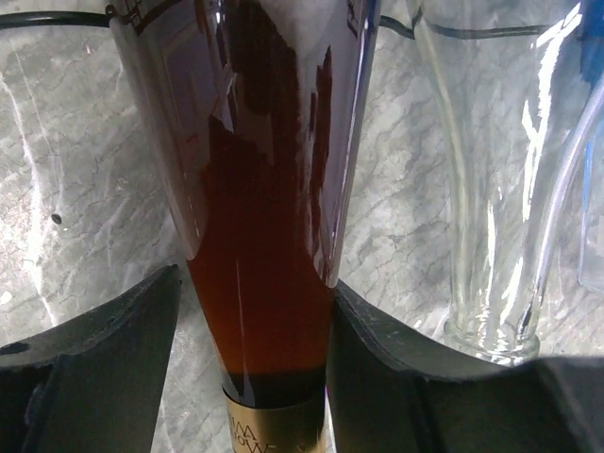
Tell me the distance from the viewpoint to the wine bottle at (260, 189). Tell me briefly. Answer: It's roughly 86 mm from the lens.
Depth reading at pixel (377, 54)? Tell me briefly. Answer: Around 165 mm.
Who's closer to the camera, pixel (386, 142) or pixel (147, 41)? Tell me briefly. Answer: The nearer one is pixel (147, 41).
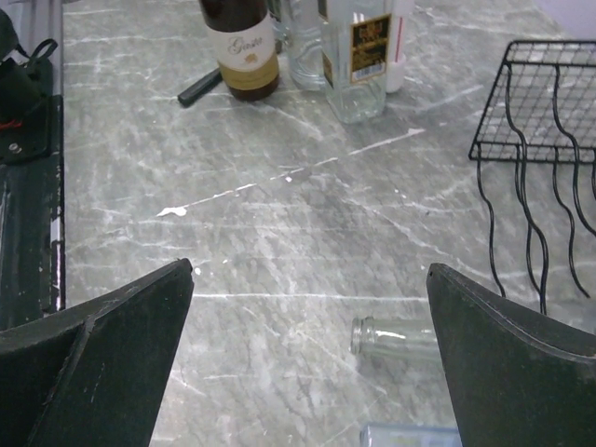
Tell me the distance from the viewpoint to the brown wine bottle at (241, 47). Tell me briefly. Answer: It's roughly 466 mm from the lens.
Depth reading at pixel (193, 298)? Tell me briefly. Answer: Around 404 mm.
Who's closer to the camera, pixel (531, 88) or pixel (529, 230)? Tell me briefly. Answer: The nearer one is pixel (529, 230).
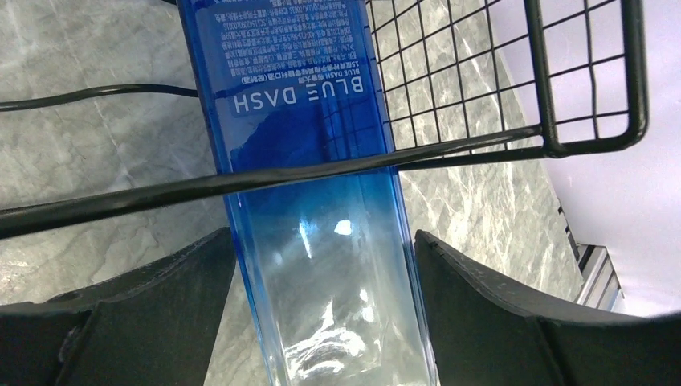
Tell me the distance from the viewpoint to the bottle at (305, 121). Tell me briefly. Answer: It's roughly 111 mm from the lens.
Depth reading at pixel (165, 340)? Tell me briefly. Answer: Around 89 mm.
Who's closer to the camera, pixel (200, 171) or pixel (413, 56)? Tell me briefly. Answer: The nearer one is pixel (200, 171).
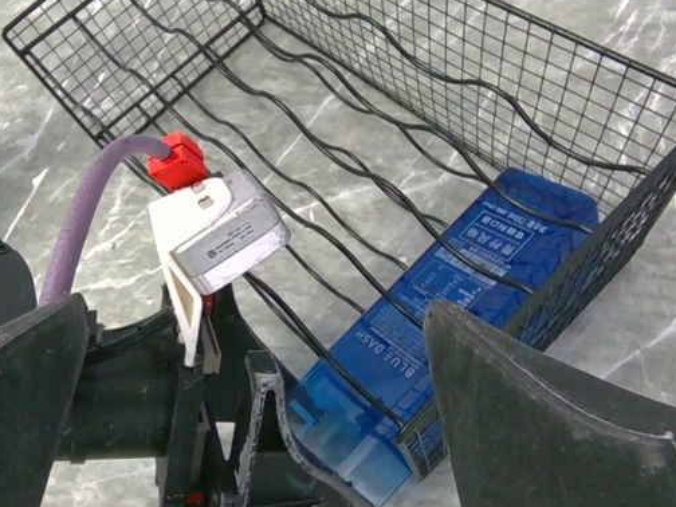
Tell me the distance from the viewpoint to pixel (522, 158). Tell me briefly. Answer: It's roughly 433 mm from the lens.
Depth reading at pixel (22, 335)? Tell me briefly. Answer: Around 108 mm.
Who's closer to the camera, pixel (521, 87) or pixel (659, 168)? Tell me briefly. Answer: The nearer one is pixel (659, 168).
